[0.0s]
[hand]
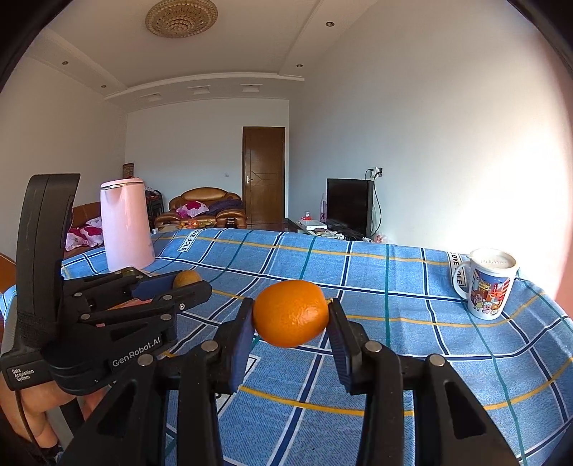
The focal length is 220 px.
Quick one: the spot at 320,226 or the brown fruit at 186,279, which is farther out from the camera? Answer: The spot at 320,226.
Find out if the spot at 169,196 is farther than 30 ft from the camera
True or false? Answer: False.
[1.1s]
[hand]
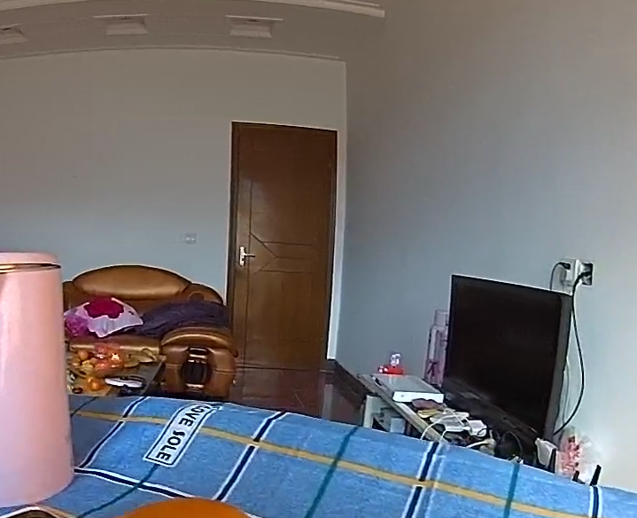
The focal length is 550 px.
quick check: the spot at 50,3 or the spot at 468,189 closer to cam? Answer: The spot at 468,189 is in front.
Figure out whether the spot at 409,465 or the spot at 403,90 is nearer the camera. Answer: The spot at 409,465 is nearer the lens.
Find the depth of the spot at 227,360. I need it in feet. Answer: Its depth is about 11 ft.
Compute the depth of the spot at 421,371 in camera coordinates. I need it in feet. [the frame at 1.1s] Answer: Around 10 ft.
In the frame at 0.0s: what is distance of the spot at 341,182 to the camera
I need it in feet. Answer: Close to 6 ft.
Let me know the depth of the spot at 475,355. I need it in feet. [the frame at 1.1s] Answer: It's 7 ft away.
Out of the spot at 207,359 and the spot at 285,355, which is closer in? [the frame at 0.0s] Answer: The closer one is the spot at 207,359.
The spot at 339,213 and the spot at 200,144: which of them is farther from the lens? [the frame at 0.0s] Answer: The spot at 200,144 is the more distant one.
